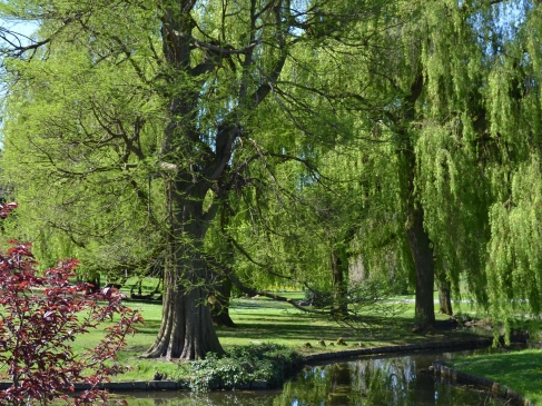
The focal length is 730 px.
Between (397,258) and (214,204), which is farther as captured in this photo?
(397,258)

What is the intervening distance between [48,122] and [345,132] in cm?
620

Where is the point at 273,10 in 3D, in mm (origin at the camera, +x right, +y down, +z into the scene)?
(42, -4206, 16102)

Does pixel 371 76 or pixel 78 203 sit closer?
pixel 78 203

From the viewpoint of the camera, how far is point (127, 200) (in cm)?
1614

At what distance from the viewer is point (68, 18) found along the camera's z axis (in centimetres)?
1494

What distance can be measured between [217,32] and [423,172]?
7287 millimetres

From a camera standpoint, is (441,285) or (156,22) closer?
(156,22)

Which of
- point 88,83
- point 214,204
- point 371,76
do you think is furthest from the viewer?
point 371,76

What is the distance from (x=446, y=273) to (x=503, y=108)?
16.2 ft

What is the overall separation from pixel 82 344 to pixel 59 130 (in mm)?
5882

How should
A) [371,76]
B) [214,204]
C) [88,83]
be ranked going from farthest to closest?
[371,76]
[214,204]
[88,83]

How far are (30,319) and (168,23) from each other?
10966mm

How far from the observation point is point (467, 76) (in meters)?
21.5

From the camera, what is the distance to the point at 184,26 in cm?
1632

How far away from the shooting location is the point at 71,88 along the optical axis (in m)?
14.1

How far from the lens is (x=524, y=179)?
19.9 metres

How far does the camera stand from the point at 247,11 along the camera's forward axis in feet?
60.9

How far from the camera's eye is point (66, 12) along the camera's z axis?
14.6 meters

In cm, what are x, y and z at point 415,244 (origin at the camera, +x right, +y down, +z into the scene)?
(493, 141, 2510)

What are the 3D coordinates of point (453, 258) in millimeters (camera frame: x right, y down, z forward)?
(5231, 1603, 21129)

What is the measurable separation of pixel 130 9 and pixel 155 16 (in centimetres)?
54

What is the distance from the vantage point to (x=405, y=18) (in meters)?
20.3
